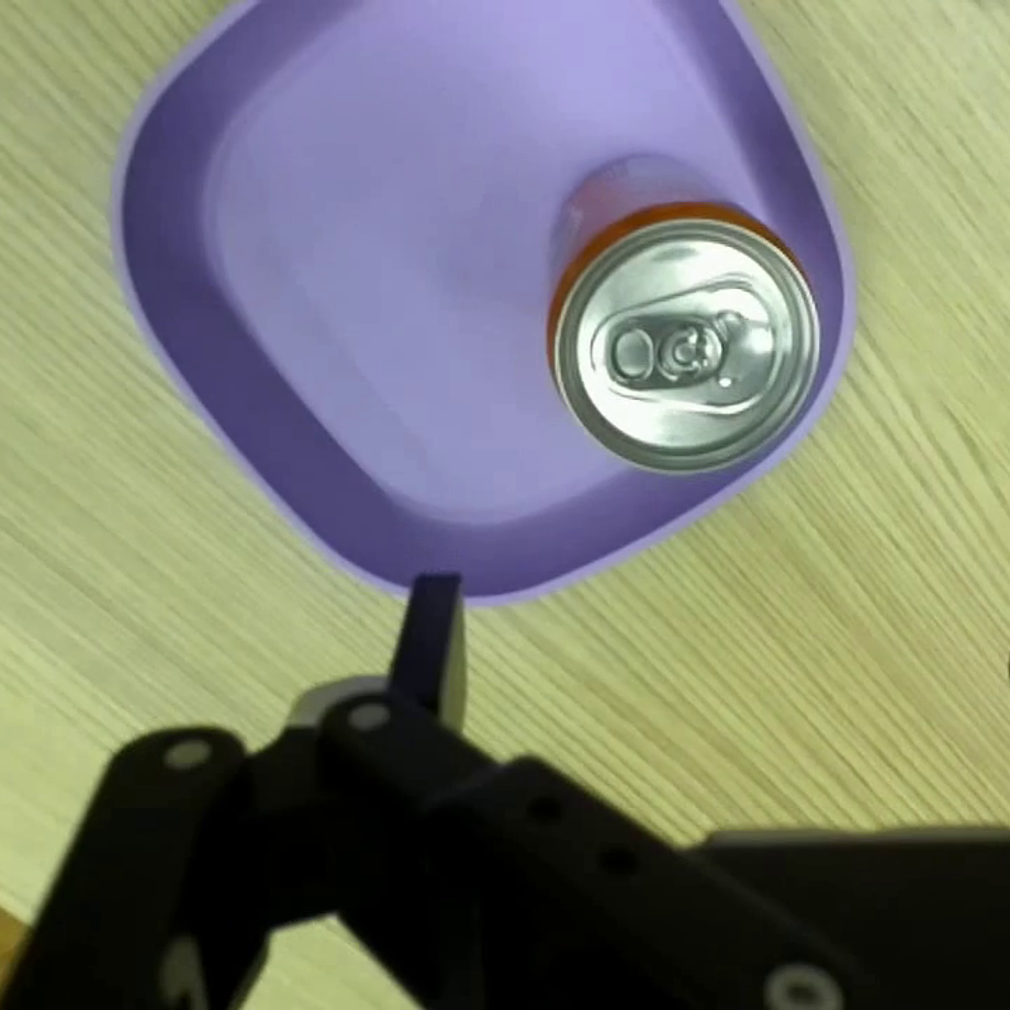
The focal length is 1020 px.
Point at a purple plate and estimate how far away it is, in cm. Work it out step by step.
Position in the image: (371, 281)
Opposite edges: (131, 303), (853, 303)
Size in pixels = 853 - 131 = 722 px
Actual size ≈ 20.1 cm
Distance = focal length × actual size / size in pixels = 1020 × 20.1 / 722 = 28.4 cm
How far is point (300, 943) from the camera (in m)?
0.43
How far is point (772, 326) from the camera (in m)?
0.21
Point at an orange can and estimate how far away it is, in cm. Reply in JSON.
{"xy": [688, 344], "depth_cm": 20.9}
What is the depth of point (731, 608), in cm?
35.8
